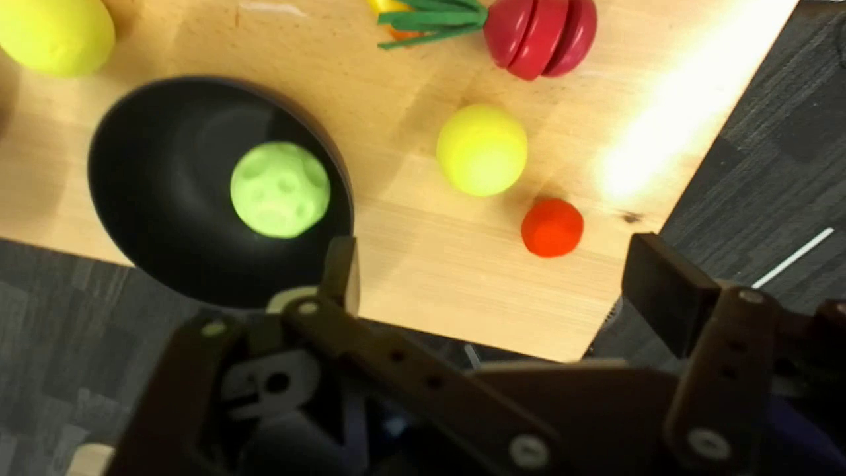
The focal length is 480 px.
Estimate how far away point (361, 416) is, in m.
0.09
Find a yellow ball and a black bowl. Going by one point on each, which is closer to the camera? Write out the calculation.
Yellow ball: pixel (483, 143), depth: about 29.3 cm
Black bowl: pixel (177, 131), depth: about 33.9 cm
Compare the depths: 29.3 < 33.9
Answer: yellow ball
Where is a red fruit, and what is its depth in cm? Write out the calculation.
Position in the image: (553, 222)
Edges: (541, 256), (563, 201)
Span in pixels = sqrt((563 - 541)^2 + (256 - 201)^2) = 59 px
Physical span: about 4.2 cm
Distance from the camera = focal length * physical span / span in pixels = 480 * 4.2 / 59 = 34.2 cm
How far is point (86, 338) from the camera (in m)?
1.71
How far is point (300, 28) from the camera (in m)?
0.32
